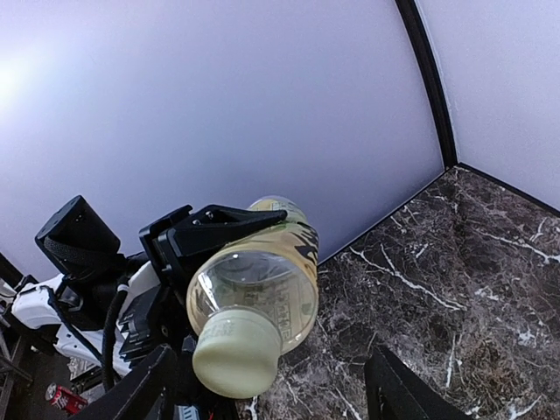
The cream cap at (x=238, y=350) left of the gripper?
Yes.
Along the approach direction, how far is the bottle at (x=251, y=297) past the fingertips? No need to be exact.
4 centimetres.
I need to line up with the bottle at (x=251, y=297). How far sideways? No need to be exact.
Left 1 centimetre.
what depth is the cream cap at (x=238, y=350) at
No need to be exact.
9 centimetres.
